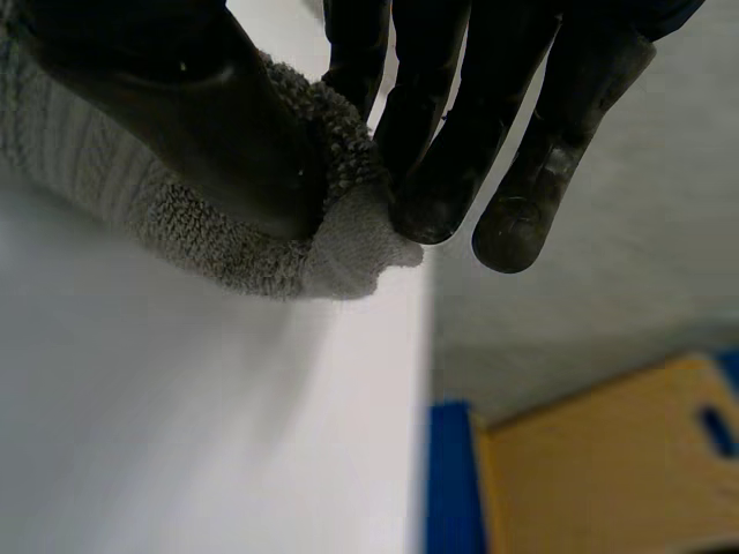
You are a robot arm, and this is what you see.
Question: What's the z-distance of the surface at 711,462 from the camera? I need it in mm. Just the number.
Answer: 853

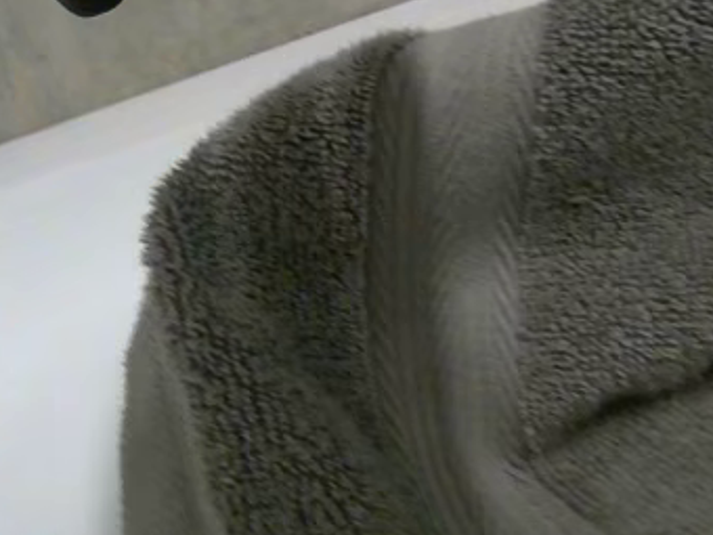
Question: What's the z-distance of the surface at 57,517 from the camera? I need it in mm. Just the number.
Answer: 297

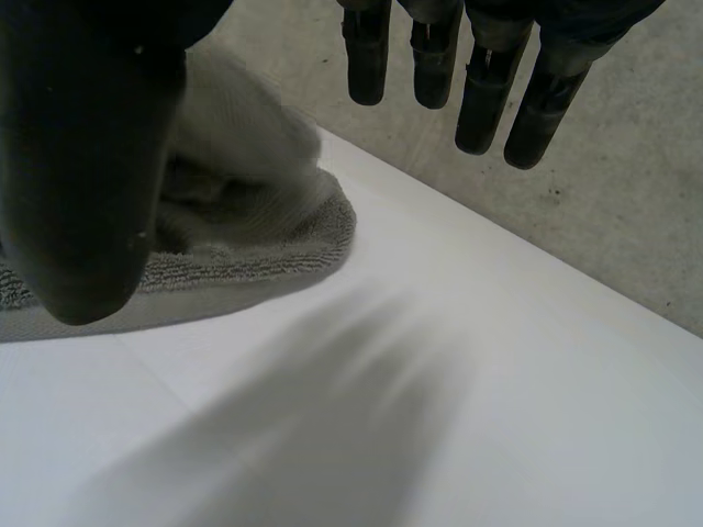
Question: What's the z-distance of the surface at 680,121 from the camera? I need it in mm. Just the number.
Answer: 494

